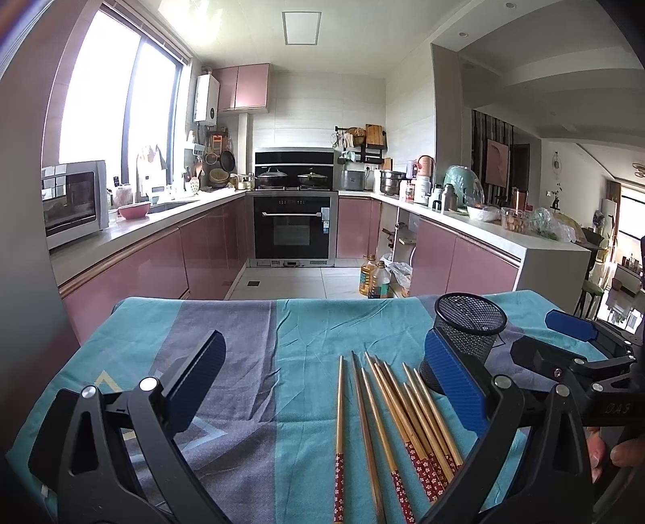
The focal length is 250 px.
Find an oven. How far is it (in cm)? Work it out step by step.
Location: (292, 224)
Edge pixels: (251, 228), (336, 228)
Size in pixels = 336 − 251 = 85 px
Real size ≈ 86.6 cm
Depth = focal length × real size / size in pixels = 250 × 86.6 / 85 = 254.7 cm
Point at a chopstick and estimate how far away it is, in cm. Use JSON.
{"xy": [388, 450], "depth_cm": 17.3}
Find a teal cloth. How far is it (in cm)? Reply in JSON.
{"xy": [314, 335], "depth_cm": 35.3}
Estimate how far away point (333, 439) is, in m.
0.192
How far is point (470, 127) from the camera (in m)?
2.629
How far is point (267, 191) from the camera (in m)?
2.344
